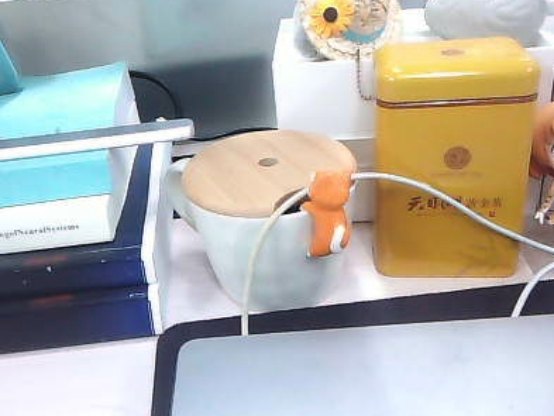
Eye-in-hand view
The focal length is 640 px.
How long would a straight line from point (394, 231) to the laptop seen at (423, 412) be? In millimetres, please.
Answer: 133
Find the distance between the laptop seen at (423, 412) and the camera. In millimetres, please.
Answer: 278
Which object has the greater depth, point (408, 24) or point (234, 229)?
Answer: point (408, 24)
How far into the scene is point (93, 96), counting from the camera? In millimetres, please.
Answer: 448
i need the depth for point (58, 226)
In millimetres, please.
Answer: 366
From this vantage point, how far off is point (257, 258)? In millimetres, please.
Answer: 352
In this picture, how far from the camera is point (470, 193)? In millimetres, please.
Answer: 373
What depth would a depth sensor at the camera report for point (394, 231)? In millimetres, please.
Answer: 391
